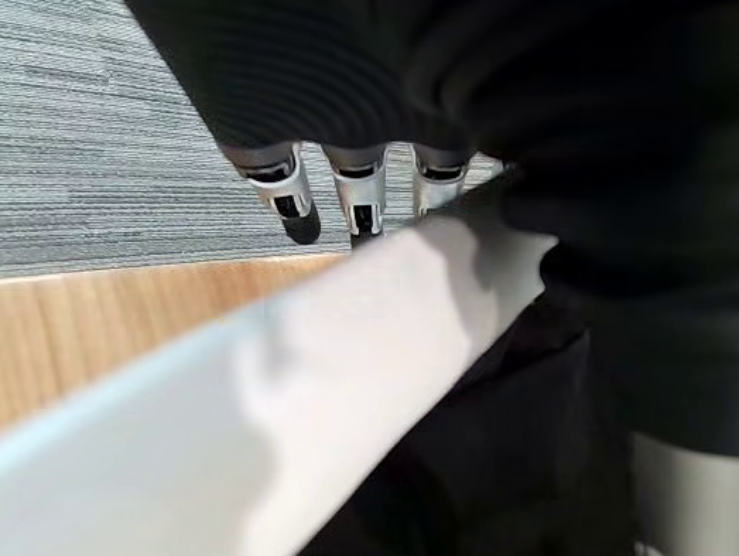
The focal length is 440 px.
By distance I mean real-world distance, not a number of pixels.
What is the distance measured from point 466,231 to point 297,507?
0.057m

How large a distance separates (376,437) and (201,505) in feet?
0.089

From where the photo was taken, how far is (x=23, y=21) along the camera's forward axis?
56.7 cm

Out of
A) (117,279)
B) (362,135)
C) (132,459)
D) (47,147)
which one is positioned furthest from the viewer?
(47,147)

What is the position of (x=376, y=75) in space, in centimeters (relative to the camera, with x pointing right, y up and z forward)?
(0.1, 3.0, 6.9)

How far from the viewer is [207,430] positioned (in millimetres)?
61

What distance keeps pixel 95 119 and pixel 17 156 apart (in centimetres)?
9.5

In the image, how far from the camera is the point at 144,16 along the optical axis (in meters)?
0.069

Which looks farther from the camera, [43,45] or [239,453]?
[43,45]

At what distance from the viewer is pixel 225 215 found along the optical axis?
0.632 meters

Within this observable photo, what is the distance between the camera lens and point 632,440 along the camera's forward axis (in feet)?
0.216

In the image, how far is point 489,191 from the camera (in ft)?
0.302

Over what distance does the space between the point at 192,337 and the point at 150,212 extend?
0.574 m

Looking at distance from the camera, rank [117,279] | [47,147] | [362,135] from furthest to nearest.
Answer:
[47,147]
[117,279]
[362,135]

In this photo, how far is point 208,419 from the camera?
61 millimetres

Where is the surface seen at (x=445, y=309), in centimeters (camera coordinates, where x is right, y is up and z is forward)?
(1.4, -0.6, 7.8)

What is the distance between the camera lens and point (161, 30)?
70 mm

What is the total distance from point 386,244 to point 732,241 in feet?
0.162

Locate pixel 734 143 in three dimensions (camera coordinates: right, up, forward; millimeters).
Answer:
(37, 14, 43)

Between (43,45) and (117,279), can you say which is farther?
(43,45)

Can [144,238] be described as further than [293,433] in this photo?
Yes

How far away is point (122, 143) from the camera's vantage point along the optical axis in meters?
0.585
